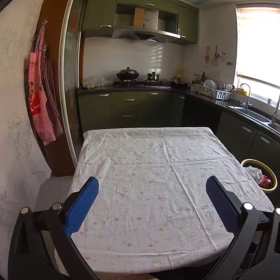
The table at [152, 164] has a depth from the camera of 0.42 m.
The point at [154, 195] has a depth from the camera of 0.31 m.
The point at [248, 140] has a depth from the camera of 0.76 m.
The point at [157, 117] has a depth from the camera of 1.84 m.
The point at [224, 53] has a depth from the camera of 1.24 m.
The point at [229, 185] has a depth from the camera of 0.32 m.
